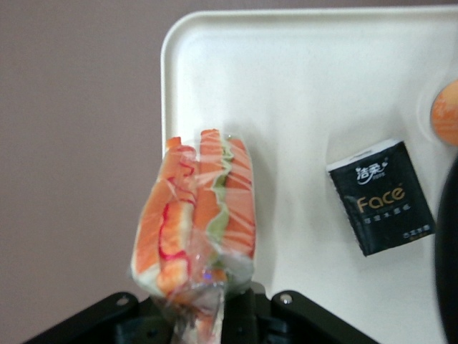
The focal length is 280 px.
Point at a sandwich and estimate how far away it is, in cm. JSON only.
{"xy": [197, 215], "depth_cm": 11.1}
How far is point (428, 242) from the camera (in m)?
0.22
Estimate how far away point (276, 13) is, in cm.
20.5
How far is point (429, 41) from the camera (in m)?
0.19
